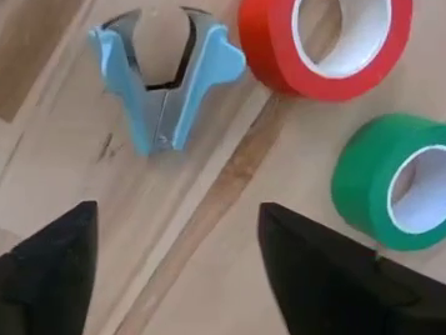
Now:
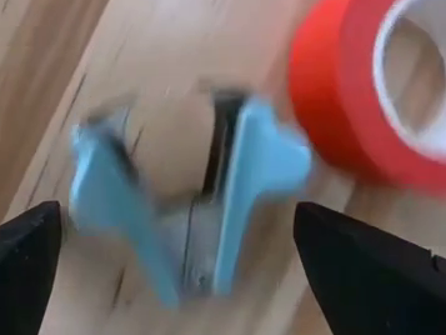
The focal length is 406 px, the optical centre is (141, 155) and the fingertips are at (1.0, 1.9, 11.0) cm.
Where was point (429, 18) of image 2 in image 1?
out of view
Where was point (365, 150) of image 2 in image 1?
[281, 70]
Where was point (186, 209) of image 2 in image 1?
[163, 90]
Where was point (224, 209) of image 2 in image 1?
[187, 93]
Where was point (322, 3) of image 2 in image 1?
out of view
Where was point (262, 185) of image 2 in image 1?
[213, 80]
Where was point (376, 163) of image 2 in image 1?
[287, 79]
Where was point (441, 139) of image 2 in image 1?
[330, 68]
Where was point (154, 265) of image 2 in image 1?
[137, 126]
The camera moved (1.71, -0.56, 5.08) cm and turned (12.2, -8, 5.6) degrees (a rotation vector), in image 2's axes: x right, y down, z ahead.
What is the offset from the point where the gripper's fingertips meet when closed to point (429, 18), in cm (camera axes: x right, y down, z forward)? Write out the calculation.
Same point in image 1: out of view, so can't triangulate
Depth ≈ 10.9 cm
Right of the camera = (x - centre x) * depth / focal length = (429 - 141) * 10.9 / 406 = 7.7 cm
Down from the camera = (y - centre y) * depth / focal length = (18 - 155) * 10.9 / 406 = -3.7 cm
Offset = (right, down, depth) - fingertips = (7.7, -3.7, 10.9) - (1.0, 1.9, 11.0) = (6.7, -5.6, -0.1) cm
Between the fingers? no
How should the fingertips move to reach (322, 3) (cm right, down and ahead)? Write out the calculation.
Same point in image 1: out of view, so can't triangulate
Depth ≈ 10.7 cm
Right of the camera = (x - centre x) * depth / focal length = (322 - 141) * 10.7 / 406 = 4.8 cm
Down from the camera = (y - centre y) * depth / focal length = (3 - 155) * 10.7 / 406 = -4.0 cm
Offset = (right, down, depth) - fingertips = (4.8, -4.0, 10.7) - (1.0, 1.9, 11.0) = (3.8, -5.9, -0.3) cm
Between the fingers? no
